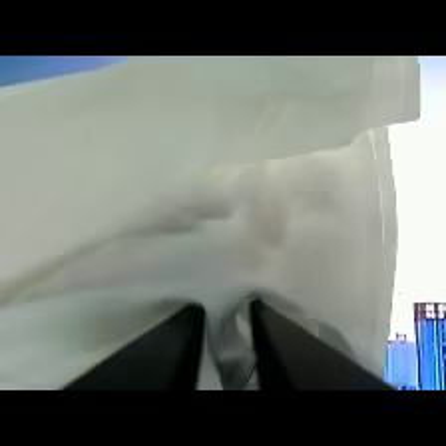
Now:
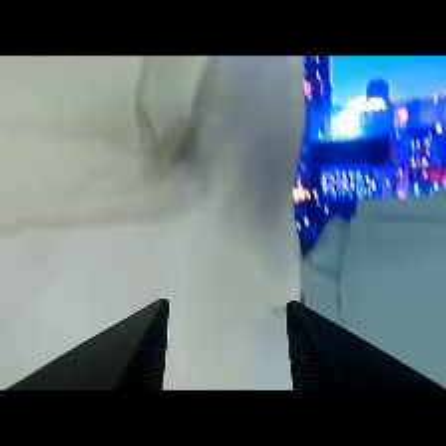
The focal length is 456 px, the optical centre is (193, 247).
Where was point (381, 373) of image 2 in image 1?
on the gripper
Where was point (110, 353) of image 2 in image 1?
on the gripper
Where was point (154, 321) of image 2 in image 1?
on the gripper
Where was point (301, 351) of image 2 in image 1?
on the gripper
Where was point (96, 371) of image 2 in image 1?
on the gripper
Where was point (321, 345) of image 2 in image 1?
on the gripper
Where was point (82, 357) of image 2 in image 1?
on the gripper
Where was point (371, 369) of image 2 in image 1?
on the gripper
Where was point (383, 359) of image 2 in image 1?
on the gripper
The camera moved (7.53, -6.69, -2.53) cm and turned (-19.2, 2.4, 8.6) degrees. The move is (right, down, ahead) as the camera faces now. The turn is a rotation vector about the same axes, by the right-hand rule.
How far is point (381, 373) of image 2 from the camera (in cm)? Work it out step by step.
In image 1: it moves with the camera, so can't triangulate
Estimated depth ≈ 11.1 cm
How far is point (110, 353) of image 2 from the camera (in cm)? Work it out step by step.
In image 1: it moves with the camera, so can't triangulate
Estimated depth ≈ 12.1 cm
